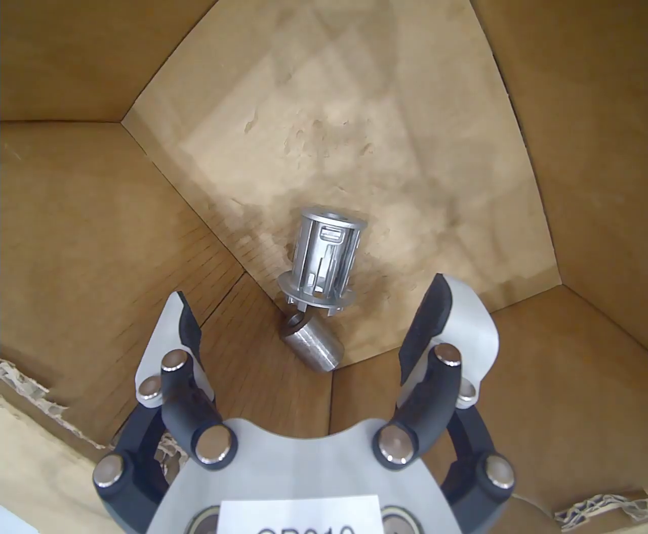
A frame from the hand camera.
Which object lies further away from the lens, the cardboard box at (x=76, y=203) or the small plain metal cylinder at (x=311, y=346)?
the small plain metal cylinder
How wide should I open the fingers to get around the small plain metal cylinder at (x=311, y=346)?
3.2 cm
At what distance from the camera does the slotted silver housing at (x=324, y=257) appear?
15.9 cm
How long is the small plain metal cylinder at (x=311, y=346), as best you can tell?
5.6 cm
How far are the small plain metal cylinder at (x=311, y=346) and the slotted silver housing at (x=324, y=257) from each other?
8.2 cm
